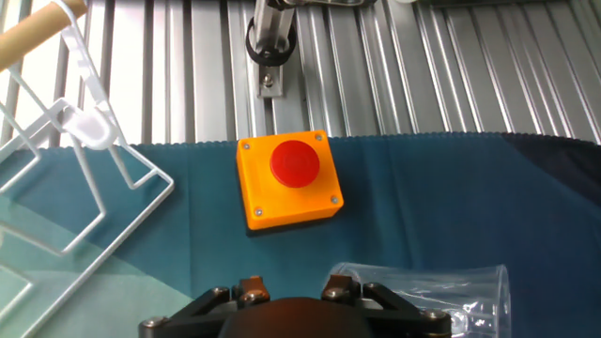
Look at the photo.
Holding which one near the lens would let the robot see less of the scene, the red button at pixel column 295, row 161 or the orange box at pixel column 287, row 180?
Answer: the orange box
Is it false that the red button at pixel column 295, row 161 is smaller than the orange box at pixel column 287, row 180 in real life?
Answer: no
